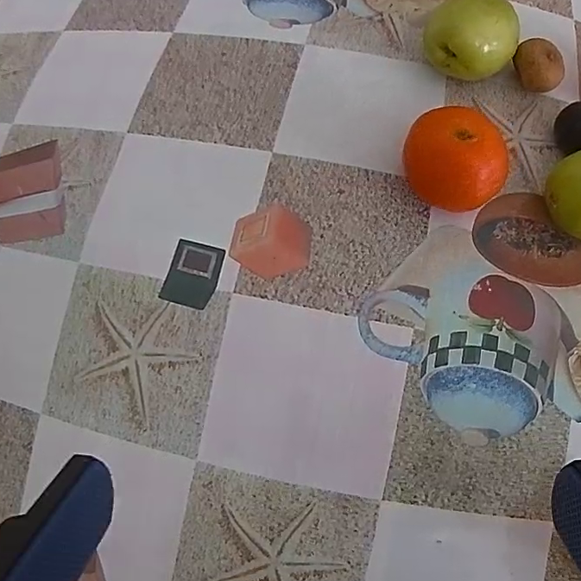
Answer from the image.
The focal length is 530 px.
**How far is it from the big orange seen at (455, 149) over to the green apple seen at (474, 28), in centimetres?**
6.1 centimetres

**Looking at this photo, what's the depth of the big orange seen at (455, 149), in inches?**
7.0 inches

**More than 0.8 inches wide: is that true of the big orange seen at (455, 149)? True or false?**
True

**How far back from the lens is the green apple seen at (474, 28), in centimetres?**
18.9 centimetres

